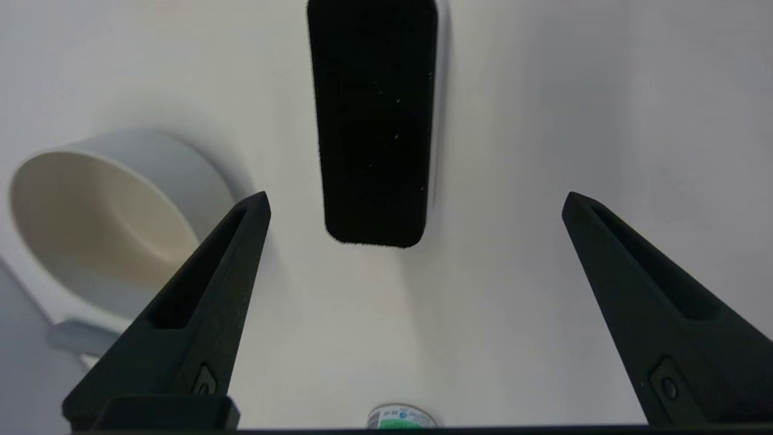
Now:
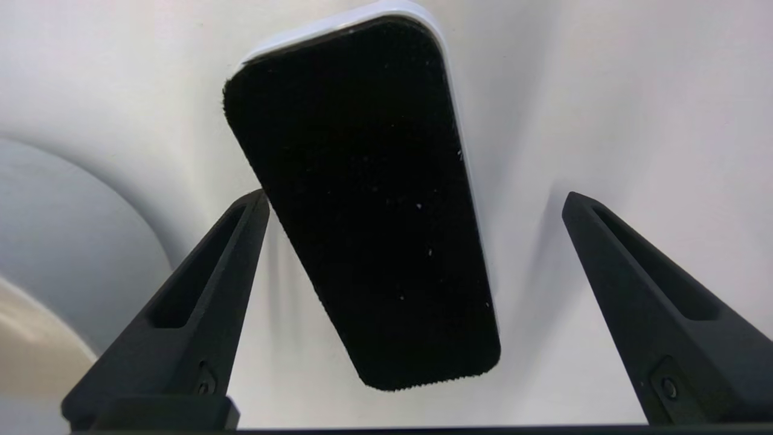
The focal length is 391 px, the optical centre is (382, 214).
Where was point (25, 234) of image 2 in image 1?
[141, 160]
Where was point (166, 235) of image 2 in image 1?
[229, 181]
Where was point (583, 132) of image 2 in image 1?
[462, 23]
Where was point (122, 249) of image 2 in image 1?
[193, 174]
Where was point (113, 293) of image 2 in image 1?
[187, 191]
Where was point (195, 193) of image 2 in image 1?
[238, 148]
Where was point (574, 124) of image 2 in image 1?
[453, 19]
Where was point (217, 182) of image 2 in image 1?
[248, 137]
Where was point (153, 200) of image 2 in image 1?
[217, 159]
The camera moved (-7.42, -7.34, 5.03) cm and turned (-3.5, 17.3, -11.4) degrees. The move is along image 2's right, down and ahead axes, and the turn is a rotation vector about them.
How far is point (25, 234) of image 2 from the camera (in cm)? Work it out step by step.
Match in image 1: (141, 160)
Lens distortion: small
Without the rotation = (141, 160) rotated by (3.5, -17.3, 11.4) degrees = (-47, 40)
Parallax in y = 40 - 234 = -194 px
Pixels from centre = 40 - 214 = -174 px
Depth = (focal length · move down - pixels from centre · move ahead) / parallax = (391 · (-7.34) - (-174) · 5.03) / (-194) = (-2869.94 - (-875.22)) / (-194) = -1994.72 / (-194) = 10.3 cm
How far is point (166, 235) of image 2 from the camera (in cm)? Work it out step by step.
Match in image 1: (229, 181)
Lens distortion: small
Without the rotation = (229, 181) rotated by (3.5, -17.3, 11.4) degrees = (82, 99)
Parallax in y = 99 - 235 = -136 px
Pixels from centre = 99 - 214 = -115 px
Depth = (focal length · move down - pixels from centre · move ahead) / parallax = (391 · (-7.34) - (-115) · 5.03) / (-136) = (-2869.94 - (-578.45)) / (-136) = -2291.49 / (-136) = 16.8 cm
